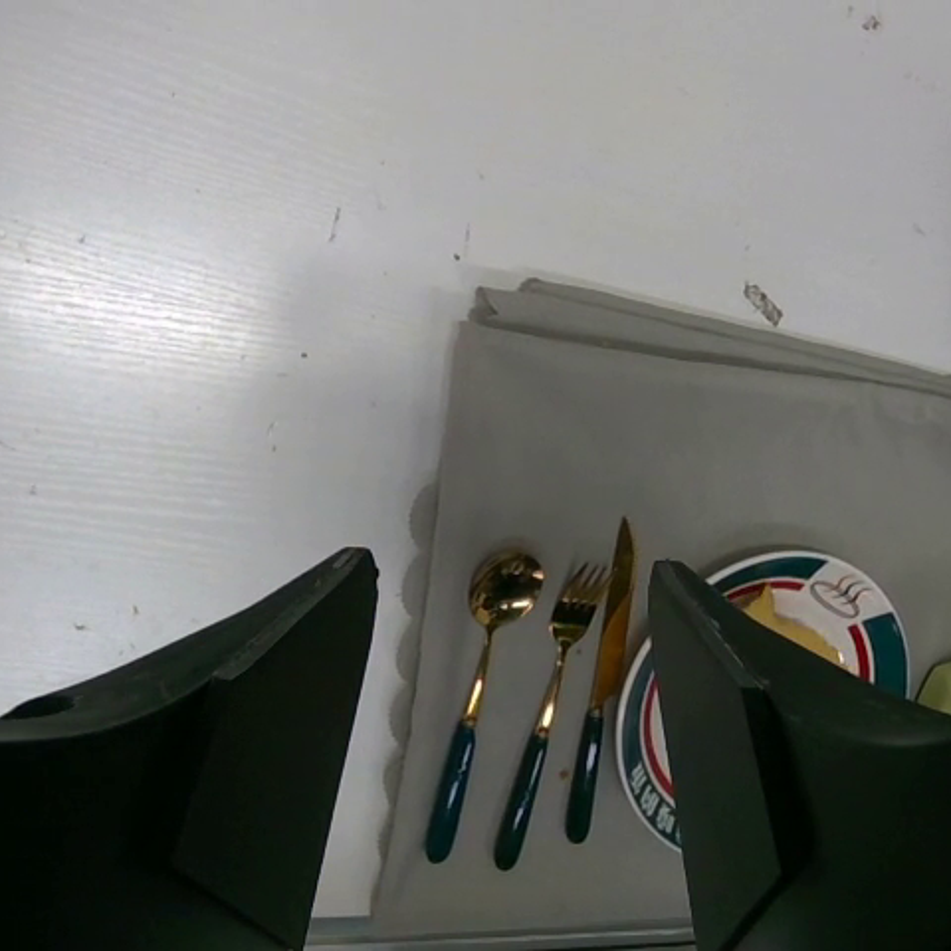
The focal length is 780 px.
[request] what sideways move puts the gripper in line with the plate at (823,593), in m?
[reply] Right by 0.177 meters
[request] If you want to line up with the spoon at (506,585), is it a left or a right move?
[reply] Left
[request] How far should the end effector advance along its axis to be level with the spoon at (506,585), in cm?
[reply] 13.7 centimeters
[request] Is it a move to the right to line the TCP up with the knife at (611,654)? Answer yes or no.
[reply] Yes
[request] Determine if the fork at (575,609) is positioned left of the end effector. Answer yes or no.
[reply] No
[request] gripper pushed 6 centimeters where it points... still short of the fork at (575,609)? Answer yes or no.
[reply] Yes
